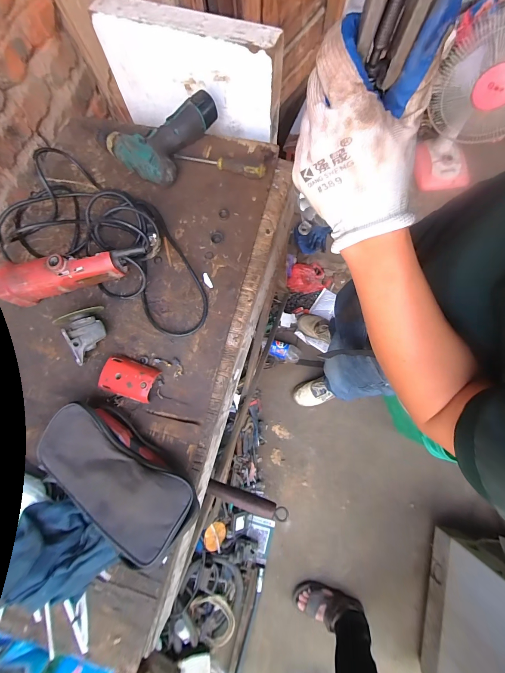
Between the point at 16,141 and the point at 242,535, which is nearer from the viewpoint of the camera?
the point at 16,141

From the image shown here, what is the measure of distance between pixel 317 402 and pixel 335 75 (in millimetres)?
1138

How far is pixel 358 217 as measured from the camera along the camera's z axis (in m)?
0.22

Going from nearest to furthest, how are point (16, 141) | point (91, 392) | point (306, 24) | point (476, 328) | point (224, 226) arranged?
point (476, 328) < point (91, 392) < point (224, 226) < point (16, 141) < point (306, 24)

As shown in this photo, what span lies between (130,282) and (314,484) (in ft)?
3.49

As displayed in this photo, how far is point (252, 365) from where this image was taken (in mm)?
789

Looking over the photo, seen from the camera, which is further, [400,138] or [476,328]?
[476,328]

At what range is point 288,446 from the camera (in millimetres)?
1186

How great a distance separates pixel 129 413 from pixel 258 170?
0.49 m

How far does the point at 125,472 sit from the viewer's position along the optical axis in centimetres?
37.8

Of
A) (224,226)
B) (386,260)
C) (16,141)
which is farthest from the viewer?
(16,141)

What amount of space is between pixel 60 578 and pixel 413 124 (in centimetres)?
61.1

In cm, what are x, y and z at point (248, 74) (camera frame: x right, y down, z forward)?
(-0.8, -47.9, 51.1)

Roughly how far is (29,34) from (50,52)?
0.04 metres

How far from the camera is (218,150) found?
55.0 centimetres

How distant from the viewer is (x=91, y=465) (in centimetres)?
38.3

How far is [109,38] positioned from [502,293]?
2.551ft

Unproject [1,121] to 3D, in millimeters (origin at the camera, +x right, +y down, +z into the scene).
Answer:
(-507, -435, 564)

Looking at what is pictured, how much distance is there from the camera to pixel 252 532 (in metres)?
1.06

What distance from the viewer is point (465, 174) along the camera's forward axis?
1283 millimetres

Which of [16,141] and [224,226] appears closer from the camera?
[224,226]

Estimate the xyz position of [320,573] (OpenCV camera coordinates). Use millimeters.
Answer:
(256, 899, 1052)

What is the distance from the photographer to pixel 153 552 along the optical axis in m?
0.35
